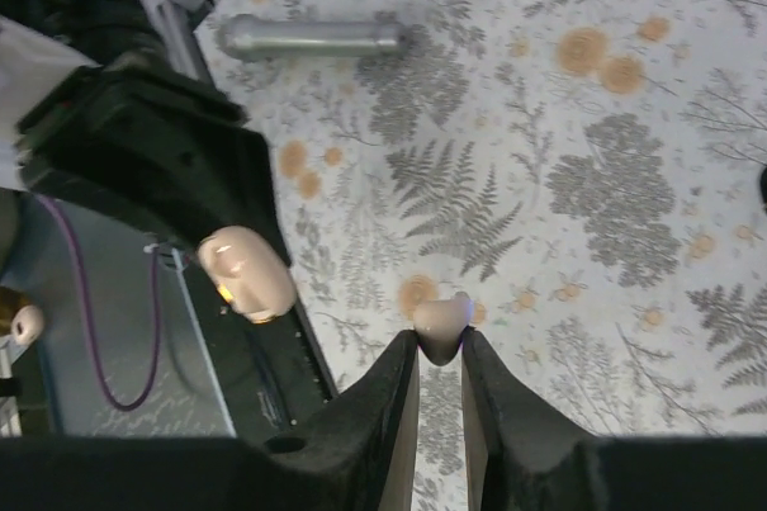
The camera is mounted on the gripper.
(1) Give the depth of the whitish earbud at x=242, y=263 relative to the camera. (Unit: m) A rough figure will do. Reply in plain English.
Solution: The whitish earbud at x=242, y=263 appears at a camera distance of 0.27 m.
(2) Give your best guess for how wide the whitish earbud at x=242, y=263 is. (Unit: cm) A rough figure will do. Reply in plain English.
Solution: The estimated width of the whitish earbud at x=242, y=263 is 5 cm.
